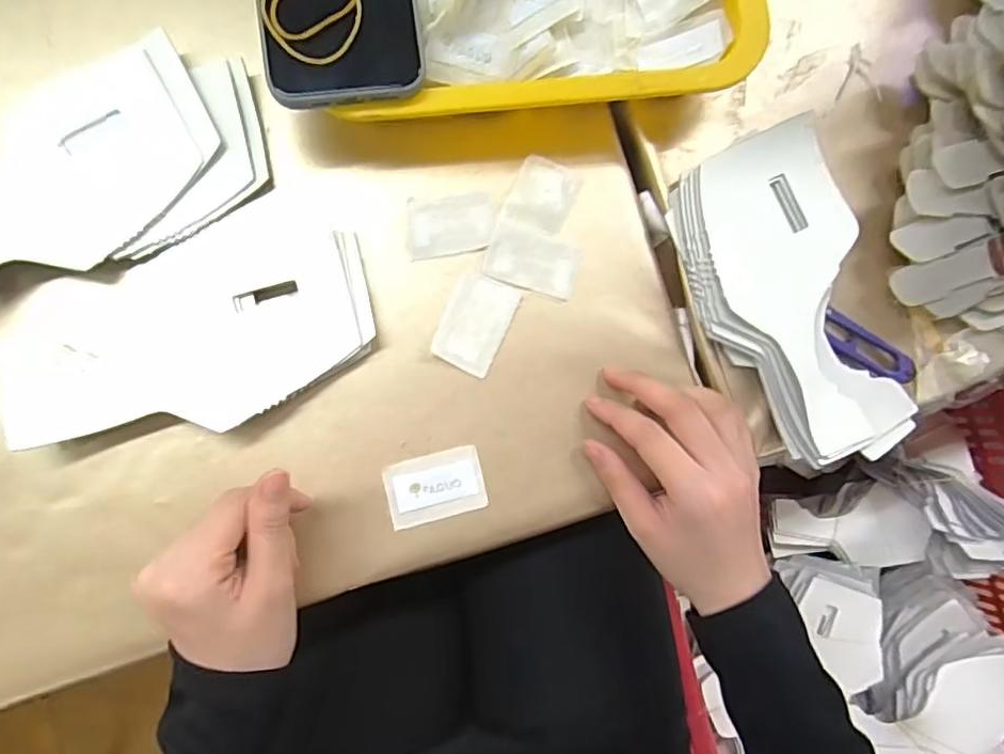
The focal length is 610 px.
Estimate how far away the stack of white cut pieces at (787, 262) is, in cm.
35.8
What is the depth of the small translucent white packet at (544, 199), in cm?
35.8
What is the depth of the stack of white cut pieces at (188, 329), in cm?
32.7
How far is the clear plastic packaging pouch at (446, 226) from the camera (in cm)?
35.3
